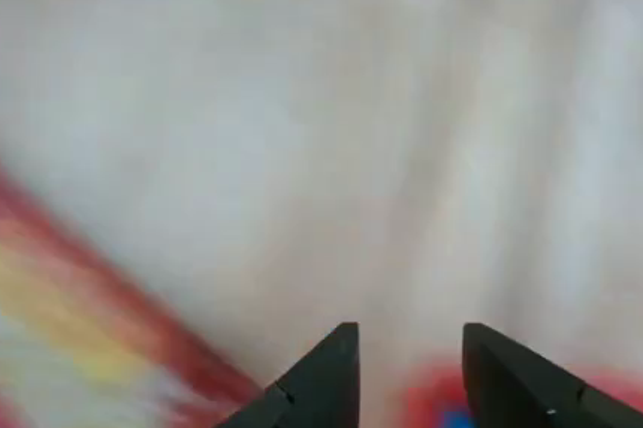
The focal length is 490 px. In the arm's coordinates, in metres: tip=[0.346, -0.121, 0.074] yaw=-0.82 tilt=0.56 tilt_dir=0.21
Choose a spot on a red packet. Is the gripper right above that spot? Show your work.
Red packet: pixel (36, 355)
Spot straight below the gripper: (326, 330)
Offset right in the image ~ -0.091 m
Offset up in the image ~ -0.007 m
Image right, in the arm's axes = (cos(yaw), sin(yaw)) = (cos(-0.82), sin(-0.82)) = (0.682, -0.731)
Image up, in the arm's axes = (-sin(yaw), cos(yaw)) = (0.731, 0.682)
Move = offset right * image right + offset up * image up = -0.091 * (0.682, -0.731) + (-0.007) * (0.731, 0.682) = (-0.067, 0.062) m
New position = tip + move = (0.346, -0.121) + (-0.067, 0.062) = (0.279, -0.059) m
Length of the move = sqrt((-0.067)**2 + 0.062**2) = 0.091 m
Lined up (within 0.02 m)? 0.091 >= 0.02, so no
